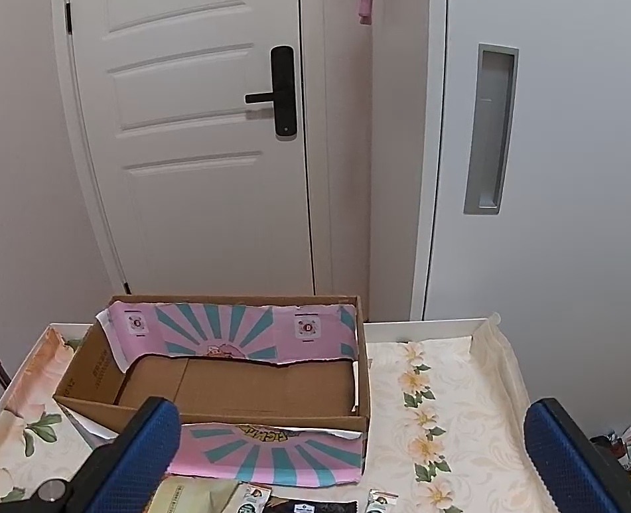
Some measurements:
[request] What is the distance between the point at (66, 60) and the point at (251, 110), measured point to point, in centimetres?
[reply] Estimated: 67 centimetres.
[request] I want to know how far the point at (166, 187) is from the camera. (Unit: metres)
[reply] About 1.28 metres from the camera.
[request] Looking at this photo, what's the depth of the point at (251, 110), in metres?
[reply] The point at (251, 110) sits about 1.15 metres away.
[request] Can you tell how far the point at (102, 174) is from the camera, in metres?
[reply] About 1.25 metres.
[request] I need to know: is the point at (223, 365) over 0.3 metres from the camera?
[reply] yes
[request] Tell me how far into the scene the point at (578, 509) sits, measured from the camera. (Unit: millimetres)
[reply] I'd say 62 millimetres.
